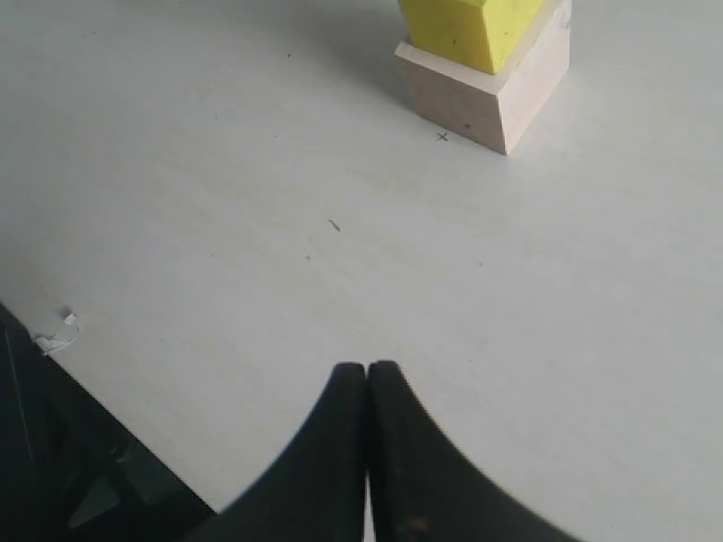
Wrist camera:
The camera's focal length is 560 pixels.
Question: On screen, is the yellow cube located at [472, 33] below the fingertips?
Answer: No.

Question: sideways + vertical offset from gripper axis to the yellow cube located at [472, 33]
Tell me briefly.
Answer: It's 0.064 m to the right and 0.078 m up.

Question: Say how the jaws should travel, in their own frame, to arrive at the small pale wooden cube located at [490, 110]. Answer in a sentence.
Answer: The gripper should go 0.085 m to the right, 0.033 m up and 0.264 m forward.

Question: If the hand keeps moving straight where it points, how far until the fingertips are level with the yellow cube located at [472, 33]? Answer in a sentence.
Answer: The yellow cube located at [472, 33] lies ahead of the gripper tips, along the gripper axis, by 0.233 m.

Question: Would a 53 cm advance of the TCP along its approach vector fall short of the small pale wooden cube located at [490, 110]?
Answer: no

